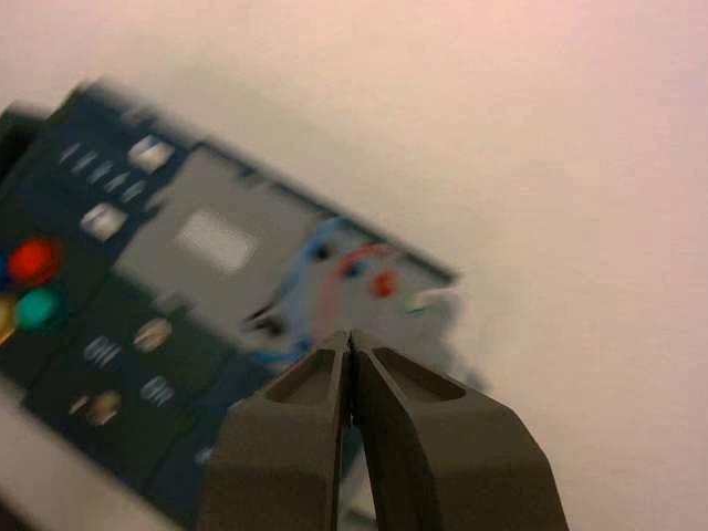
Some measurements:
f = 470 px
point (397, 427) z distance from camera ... 8.6cm
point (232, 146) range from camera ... 41.5cm
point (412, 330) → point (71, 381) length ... 21.8cm
